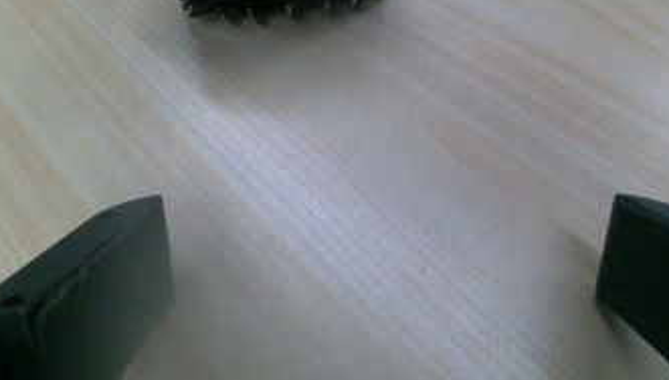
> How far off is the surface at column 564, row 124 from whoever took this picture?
I'd say 11 cm.
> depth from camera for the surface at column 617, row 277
8 cm, roughly.
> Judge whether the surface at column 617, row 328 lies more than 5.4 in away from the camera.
Nope
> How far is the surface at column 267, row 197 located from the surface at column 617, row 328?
Approximately 8 cm.
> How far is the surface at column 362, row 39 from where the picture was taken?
Somewhere near 13 cm.
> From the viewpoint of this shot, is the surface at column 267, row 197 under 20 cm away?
Yep
